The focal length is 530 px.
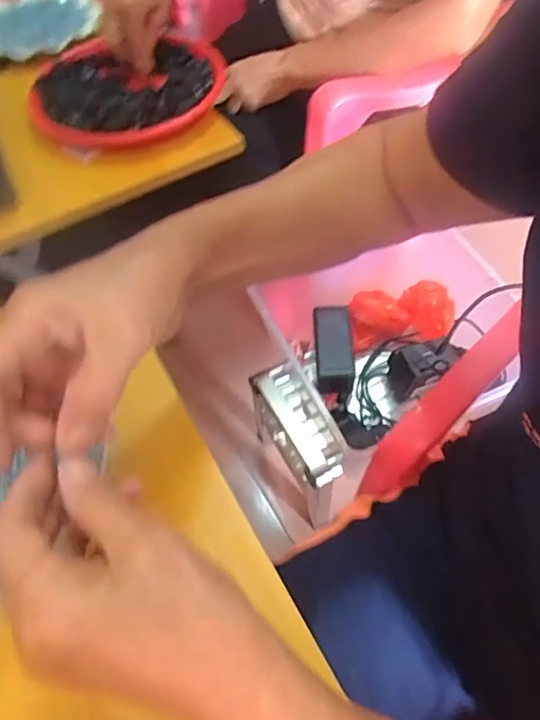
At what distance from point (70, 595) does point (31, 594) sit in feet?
0.045

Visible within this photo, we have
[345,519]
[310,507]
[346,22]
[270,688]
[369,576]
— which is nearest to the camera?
[270,688]

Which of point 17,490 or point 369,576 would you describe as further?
point 369,576

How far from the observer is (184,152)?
60.8cm

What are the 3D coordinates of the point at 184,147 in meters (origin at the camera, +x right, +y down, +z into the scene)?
(-0.099, -0.245, 0.611)

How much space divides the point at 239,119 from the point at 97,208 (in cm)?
29.3

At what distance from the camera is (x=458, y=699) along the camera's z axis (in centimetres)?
39.5

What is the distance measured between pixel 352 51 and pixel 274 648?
2.384ft

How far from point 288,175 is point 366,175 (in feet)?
0.188

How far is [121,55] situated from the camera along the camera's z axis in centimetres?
69.0

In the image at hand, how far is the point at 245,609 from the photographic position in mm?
206

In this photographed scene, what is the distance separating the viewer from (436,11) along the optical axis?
648mm

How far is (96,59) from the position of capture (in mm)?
710

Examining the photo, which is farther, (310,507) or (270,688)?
(310,507)

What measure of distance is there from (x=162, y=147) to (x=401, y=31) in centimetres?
34.3

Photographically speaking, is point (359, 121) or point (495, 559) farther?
point (359, 121)

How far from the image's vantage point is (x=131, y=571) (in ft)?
0.661

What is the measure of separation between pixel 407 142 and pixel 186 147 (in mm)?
323

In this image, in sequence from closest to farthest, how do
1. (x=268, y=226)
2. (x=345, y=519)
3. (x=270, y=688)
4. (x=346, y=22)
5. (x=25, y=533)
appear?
(x=270, y=688) → (x=25, y=533) → (x=268, y=226) → (x=345, y=519) → (x=346, y=22)

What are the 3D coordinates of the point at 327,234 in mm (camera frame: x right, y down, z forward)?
(40, -87, 368)

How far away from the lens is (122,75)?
72.2 cm

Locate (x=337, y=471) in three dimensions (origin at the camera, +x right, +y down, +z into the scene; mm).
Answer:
(89, 148, 708)

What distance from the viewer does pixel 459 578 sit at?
1.243 ft
